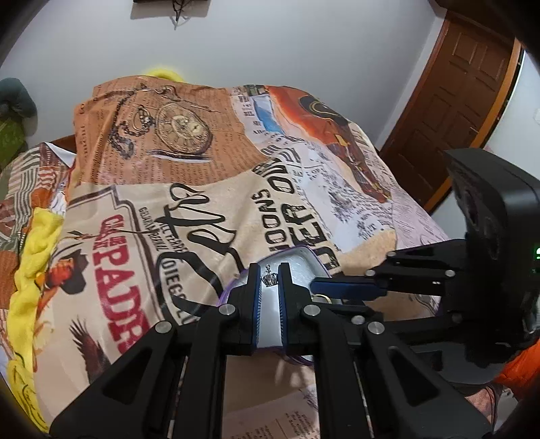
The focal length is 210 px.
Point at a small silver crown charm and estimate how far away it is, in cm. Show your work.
Pixel: (270, 278)
Opposite edges: (268, 264), (270, 286)
Size in pixels = √((270 − 268)² + (286 − 264)²) = 22 px
Actual size ≈ 1.8 cm
Distance = focal length × actual size / size in pixels = 210 × 1.8 / 22 = 17.2 cm
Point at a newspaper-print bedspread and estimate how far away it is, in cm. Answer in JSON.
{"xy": [190, 183], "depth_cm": 32.2}
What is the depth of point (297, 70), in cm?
110.2
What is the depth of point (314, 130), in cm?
52.3
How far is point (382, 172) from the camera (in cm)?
48.2
